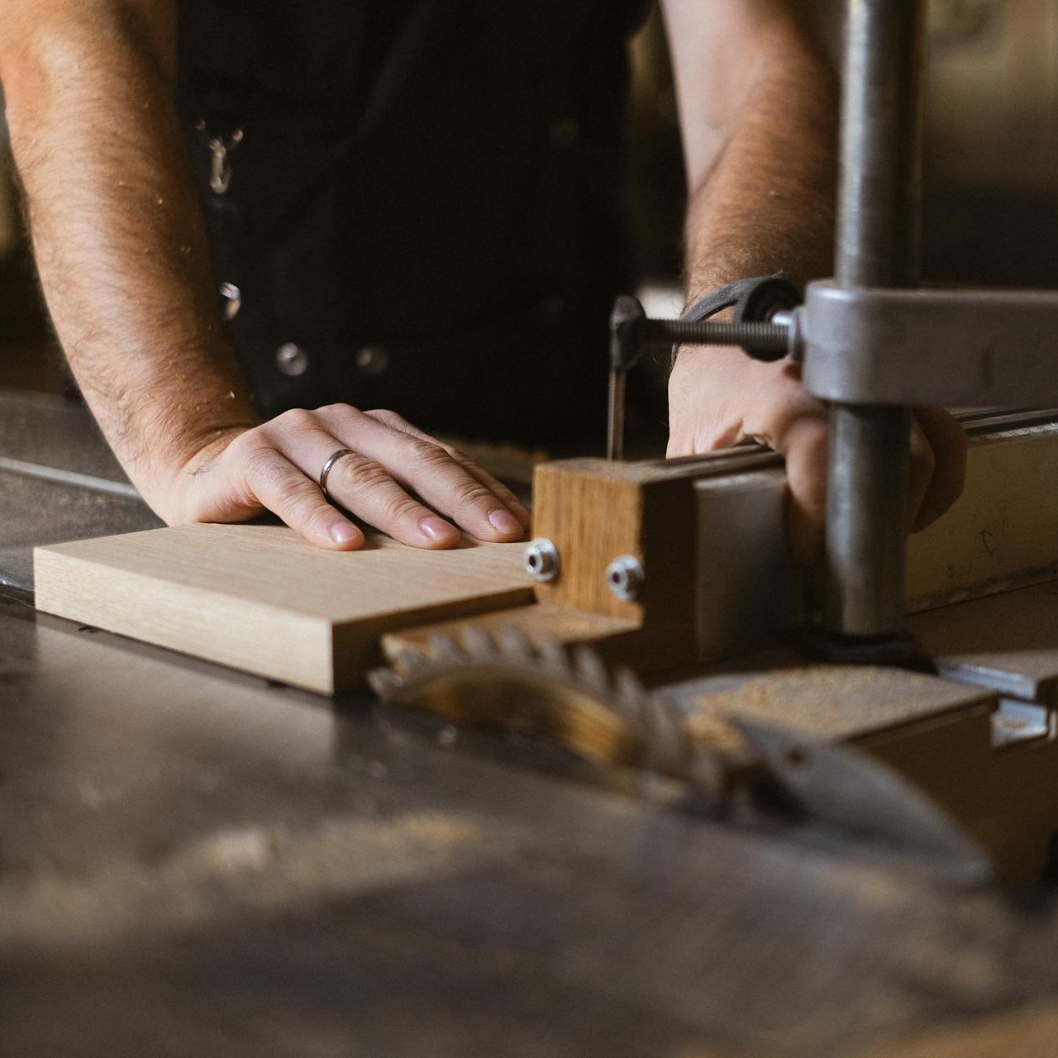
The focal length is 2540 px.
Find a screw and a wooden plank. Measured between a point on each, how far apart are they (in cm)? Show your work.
Screw: pixel (687, 335), depth ~ 101.6 cm
Wooden plank: pixel (269, 592), depth ~ 105.4 cm
Gap in the image plane ~ 20.1 cm
Depth gap = 105.4 - 101.6 = 3.8 cm
Straight-line distance = sqrt(gap in the image plane**2 + depth gap**2) = sqrt(20.1**2 + 3.8**2) = 20.5 cm
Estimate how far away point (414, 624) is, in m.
1.032
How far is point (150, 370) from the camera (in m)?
1.373
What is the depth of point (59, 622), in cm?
112.1
